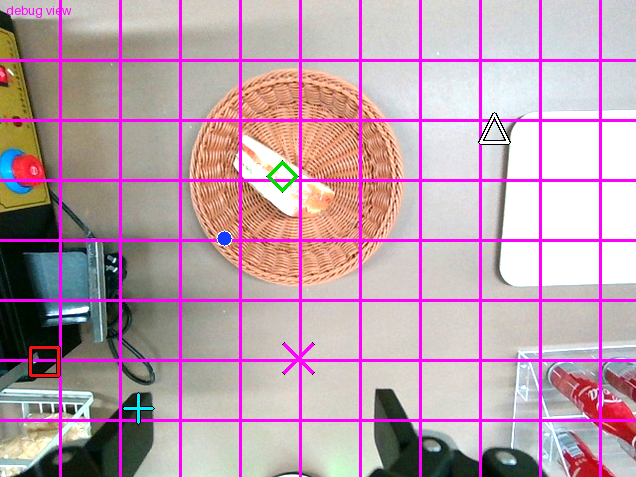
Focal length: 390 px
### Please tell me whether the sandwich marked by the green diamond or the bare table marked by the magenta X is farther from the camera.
the bare table

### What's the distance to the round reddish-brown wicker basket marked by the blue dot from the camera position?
55.9 centimeters

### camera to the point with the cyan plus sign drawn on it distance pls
12.9 centimeters

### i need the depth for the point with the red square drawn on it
56.7 centimeters

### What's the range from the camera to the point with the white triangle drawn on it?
57.1 centimeters

